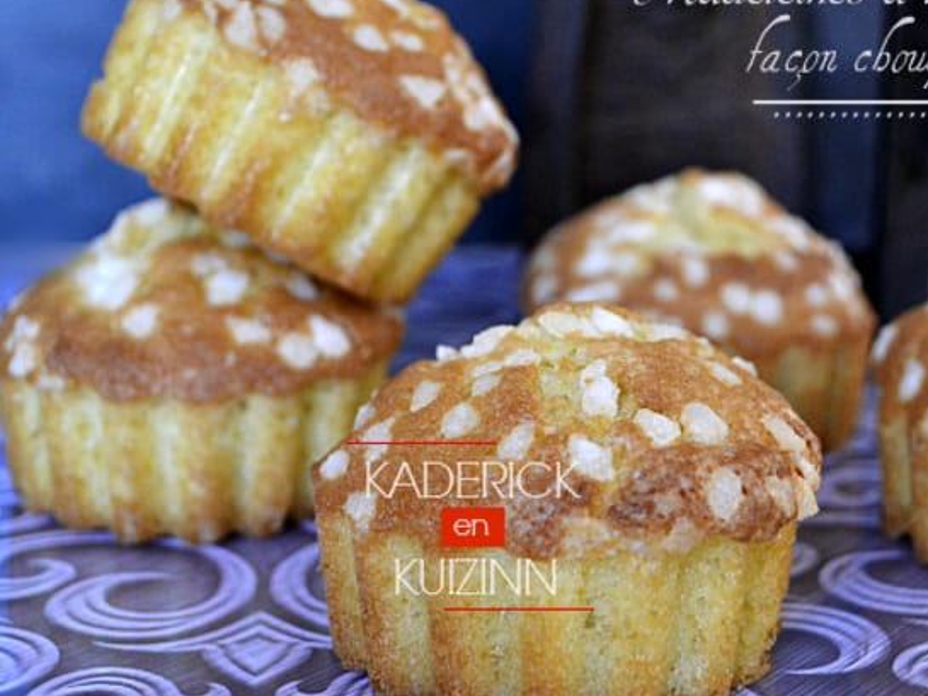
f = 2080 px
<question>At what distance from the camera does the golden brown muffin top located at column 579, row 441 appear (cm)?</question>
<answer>about 28.0 cm</answer>
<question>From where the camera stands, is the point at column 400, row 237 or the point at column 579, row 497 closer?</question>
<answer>the point at column 579, row 497</answer>
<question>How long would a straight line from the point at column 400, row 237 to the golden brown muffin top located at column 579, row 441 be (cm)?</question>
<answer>about 8.6 cm</answer>
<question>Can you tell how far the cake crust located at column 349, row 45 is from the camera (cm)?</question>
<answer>about 33.9 cm</answer>
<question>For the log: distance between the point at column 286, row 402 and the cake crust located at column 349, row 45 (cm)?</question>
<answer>about 5.9 cm</answer>
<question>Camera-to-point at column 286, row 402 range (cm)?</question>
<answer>about 34.0 cm</answer>
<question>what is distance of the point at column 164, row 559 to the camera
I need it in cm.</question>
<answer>about 33.6 cm</answer>
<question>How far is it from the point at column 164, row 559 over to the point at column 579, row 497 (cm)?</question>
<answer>about 9.2 cm</answer>
